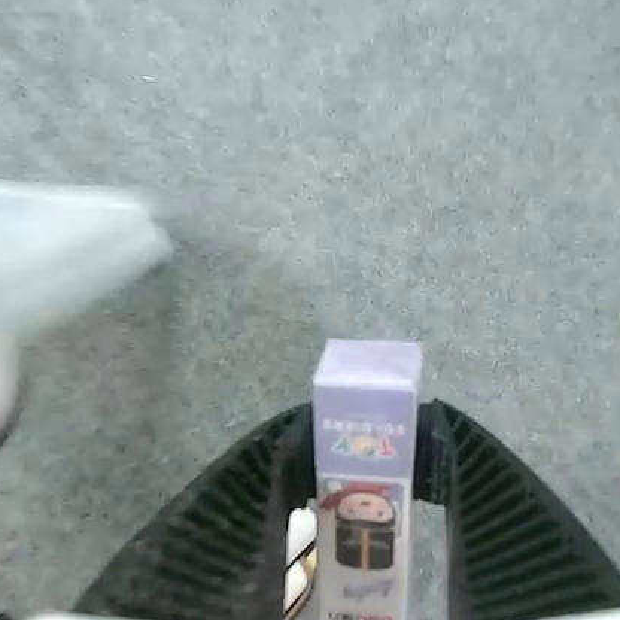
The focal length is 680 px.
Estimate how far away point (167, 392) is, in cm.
28.9
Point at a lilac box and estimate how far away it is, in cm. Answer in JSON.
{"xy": [365, 380], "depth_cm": 11.7}
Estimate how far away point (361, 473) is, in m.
0.123
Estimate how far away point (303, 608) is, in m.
0.278
